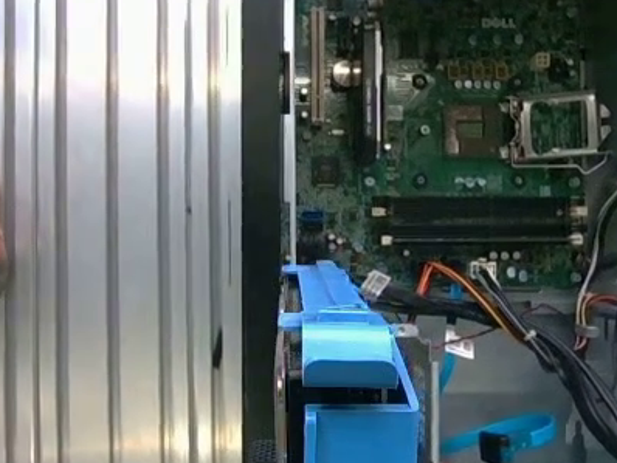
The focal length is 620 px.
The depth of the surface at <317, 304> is 141 mm.
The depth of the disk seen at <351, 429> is 109 mm.
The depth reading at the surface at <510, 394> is 483 mm.
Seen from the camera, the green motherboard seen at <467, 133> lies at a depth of 468 mm.
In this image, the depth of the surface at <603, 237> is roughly 469 mm.
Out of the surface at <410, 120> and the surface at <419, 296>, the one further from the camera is the surface at <410, 120>.
